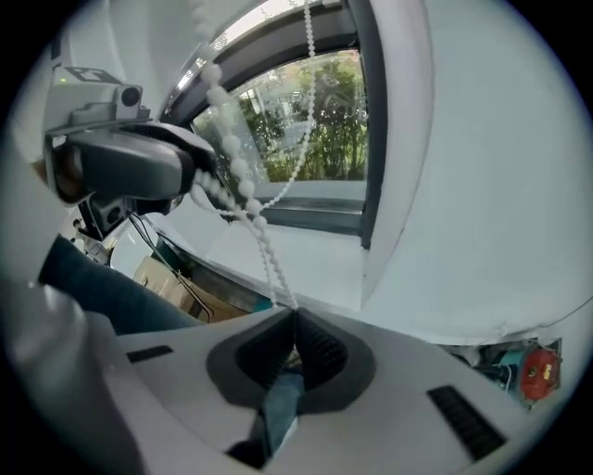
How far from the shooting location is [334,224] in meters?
0.559

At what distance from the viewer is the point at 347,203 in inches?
24.12

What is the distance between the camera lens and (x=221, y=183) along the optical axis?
2.321 feet

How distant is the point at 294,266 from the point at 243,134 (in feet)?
2.189

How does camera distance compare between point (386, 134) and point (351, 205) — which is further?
point (351, 205)

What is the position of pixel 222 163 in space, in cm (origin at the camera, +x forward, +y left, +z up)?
(65.8, 42.1, 41.0)

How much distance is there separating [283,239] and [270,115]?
1.774ft

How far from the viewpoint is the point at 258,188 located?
82.5 cm

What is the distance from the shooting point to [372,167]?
10.80 inches

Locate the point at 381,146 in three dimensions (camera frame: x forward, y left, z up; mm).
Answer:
(231, -167, 189)

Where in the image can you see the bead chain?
[264,246]

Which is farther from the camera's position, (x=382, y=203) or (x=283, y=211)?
(x=283, y=211)

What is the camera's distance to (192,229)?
59.4 cm

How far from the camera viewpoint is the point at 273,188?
2.564 feet

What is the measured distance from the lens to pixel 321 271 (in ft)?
1.576

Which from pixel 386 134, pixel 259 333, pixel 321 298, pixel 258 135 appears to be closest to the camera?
pixel 259 333

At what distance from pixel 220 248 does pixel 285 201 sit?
43.3 cm

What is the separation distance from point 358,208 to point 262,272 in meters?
0.483
